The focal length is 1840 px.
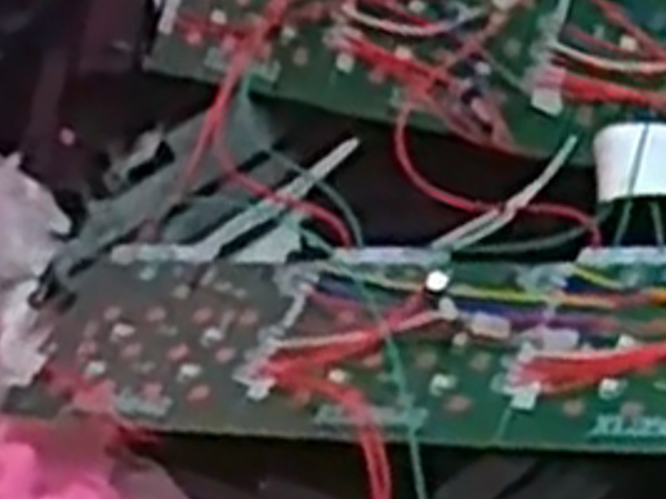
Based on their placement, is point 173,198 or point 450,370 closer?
point 450,370

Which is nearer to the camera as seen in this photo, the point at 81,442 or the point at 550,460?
the point at 550,460

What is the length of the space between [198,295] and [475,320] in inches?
3.61

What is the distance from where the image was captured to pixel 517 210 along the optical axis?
501 mm

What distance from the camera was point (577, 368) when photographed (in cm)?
44.2

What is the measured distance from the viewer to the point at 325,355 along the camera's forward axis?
47.6 centimetres

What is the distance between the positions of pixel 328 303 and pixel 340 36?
0.342ft

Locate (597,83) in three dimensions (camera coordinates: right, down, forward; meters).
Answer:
(0.074, -0.046, 0.510)

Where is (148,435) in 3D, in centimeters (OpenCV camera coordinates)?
(-4.7, 4.8, 47.7)

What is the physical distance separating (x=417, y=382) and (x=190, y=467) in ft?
0.22

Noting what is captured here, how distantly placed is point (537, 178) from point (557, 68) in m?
0.04

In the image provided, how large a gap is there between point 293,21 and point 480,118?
0.274 feet

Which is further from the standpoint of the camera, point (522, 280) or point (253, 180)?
point (253, 180)

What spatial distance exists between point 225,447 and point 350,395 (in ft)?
0.13

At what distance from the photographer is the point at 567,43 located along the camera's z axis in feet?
1.70

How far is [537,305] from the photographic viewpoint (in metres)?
0.47

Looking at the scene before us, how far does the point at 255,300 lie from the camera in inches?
19.97

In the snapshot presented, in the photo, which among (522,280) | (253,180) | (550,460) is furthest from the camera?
(253,180)

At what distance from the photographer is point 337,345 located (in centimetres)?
47.7

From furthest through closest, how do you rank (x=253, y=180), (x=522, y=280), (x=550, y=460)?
(x=253, y=180) → (x=522, y=280) → (x=550, y=460)

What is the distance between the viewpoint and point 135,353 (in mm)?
502

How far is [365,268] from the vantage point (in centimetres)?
50.1

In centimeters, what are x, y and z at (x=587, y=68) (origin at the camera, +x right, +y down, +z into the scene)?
(7.1, -5.1, 51.3)
